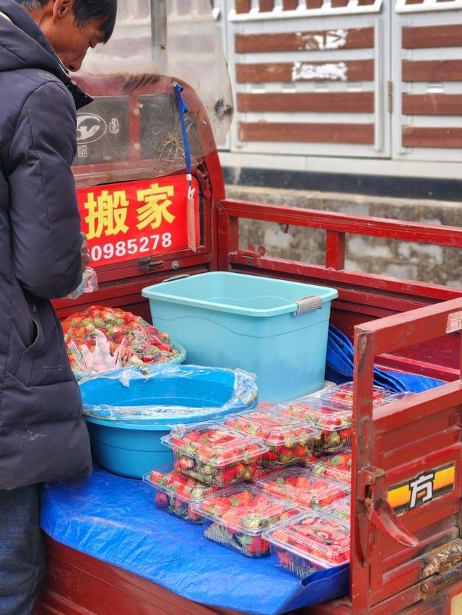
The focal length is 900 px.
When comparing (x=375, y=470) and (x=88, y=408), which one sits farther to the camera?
(x=88, y=408)

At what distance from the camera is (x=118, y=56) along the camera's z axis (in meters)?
3.18

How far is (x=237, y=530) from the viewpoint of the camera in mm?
2121

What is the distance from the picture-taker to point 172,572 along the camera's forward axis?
2090mm

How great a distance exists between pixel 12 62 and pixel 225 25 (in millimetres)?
6509

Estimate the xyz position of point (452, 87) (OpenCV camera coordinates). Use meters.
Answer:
(1.66, -1.64, 6.69)

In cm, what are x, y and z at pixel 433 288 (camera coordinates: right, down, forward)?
(68, -6, 302)

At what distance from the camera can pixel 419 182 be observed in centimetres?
702

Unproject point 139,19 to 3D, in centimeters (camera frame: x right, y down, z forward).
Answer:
(-33, -105, 327)

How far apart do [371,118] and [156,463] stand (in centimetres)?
534

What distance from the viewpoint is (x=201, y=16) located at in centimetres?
343

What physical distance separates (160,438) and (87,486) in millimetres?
252

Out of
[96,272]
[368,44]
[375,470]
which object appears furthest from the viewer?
[368,44]

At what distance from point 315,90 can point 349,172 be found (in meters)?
0.77

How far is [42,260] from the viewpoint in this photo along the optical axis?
6.77ft

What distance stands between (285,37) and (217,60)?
4470 mm

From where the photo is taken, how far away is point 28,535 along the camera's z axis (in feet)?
7.82

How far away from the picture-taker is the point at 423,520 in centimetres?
210

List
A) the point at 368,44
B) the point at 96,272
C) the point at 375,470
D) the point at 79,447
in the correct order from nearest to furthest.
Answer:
the point at 375,470 < the point at 79,447 < the point at 96,272 < the point at 368,44

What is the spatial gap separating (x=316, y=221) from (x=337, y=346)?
47 cm

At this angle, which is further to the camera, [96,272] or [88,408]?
[96,272]

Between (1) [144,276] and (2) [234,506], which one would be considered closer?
(2) [234,506]

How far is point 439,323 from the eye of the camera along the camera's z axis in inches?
79.1
